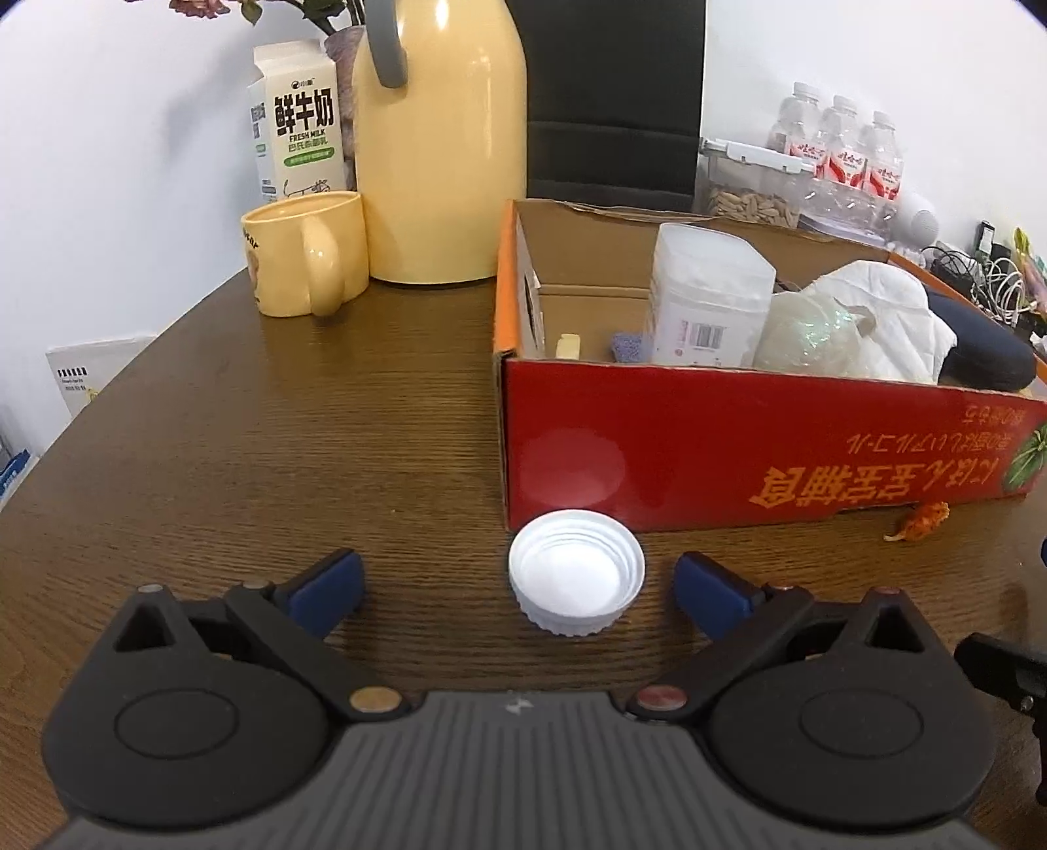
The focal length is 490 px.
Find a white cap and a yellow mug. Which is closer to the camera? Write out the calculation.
White cap: at (576, 565), depth: about 14.0 cm
Yellow mug: at (307, 246), depth: about 26.6 cm
Depths: 14.0 < 26.6
Answer: white cap
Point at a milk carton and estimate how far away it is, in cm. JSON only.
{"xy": [296, 122], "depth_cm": 34.1}
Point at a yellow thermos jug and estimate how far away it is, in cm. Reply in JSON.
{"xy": [438, 72], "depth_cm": 26.0}
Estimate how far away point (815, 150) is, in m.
0.426
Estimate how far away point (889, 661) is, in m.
0.055
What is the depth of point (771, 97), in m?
0.434
